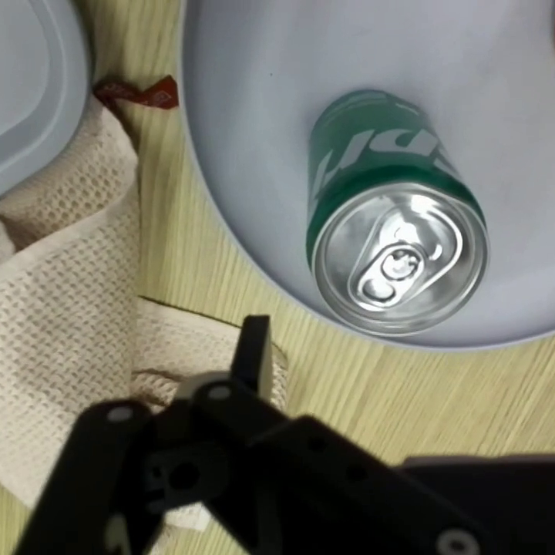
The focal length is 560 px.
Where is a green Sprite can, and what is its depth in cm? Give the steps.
Location: (400, 261)
Edges: (307, 259), (455, 170)
Apparent size = sqrt((455 - 307)^2 + (259 - 170)^2) = 173 px
Physical size: about 5.2 cm
Distance from the camera = focal length * physical size / apparent size = 560 * 5.2 / 173 = 16.8 cm
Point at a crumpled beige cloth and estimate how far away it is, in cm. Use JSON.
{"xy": [43, 332], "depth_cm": 24.2}
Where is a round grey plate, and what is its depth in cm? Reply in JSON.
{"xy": [550, 208], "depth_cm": 27.8}
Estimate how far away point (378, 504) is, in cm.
7.5
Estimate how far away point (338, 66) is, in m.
0.24
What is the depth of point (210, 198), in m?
0.25
